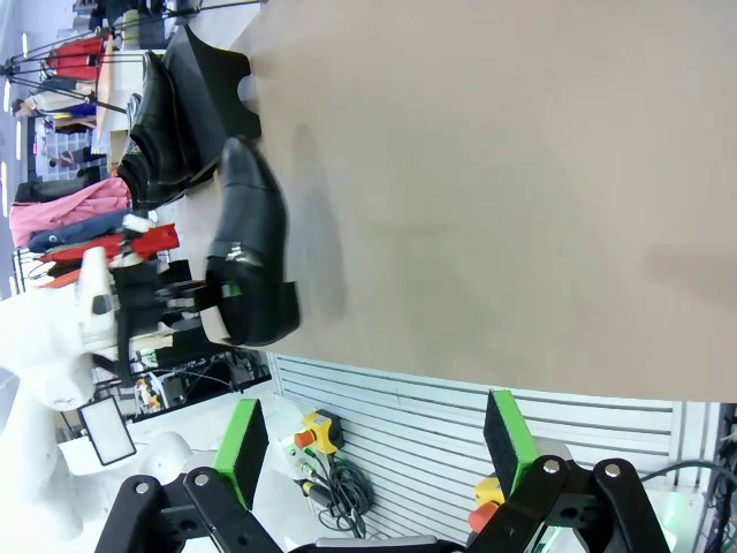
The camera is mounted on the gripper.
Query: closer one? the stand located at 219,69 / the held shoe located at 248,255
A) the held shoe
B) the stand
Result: A) the held shoe
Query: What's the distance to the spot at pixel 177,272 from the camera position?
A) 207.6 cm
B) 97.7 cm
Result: A) 207.6 cm
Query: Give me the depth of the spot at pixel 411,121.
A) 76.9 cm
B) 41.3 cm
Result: B) 41.3 cm
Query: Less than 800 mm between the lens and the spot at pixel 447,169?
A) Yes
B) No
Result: A) Yes
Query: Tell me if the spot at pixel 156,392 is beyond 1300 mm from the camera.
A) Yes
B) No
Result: A) Yes
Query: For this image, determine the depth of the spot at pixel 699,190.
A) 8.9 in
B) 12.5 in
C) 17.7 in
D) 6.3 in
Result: A) 8.9 in
